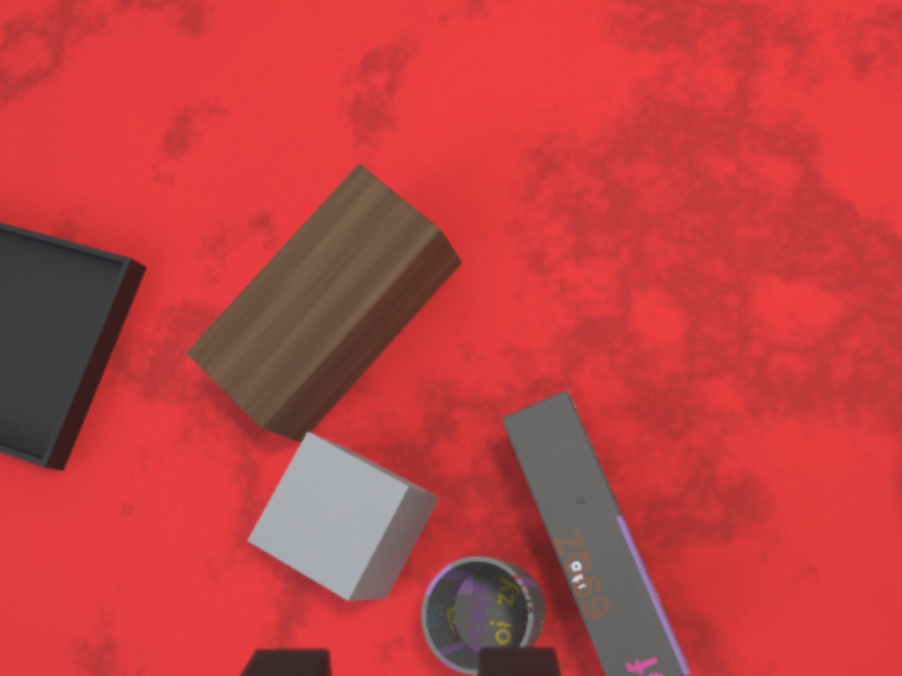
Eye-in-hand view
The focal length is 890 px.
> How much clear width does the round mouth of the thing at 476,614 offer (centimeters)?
3.4cm
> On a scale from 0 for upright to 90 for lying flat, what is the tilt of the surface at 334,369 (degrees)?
0°
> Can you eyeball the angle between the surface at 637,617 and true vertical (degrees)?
90°
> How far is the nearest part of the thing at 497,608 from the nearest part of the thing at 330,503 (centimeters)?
2.1cm
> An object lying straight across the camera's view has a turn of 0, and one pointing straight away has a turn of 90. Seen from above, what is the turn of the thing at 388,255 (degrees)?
47°
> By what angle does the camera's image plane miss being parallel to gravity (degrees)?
70°
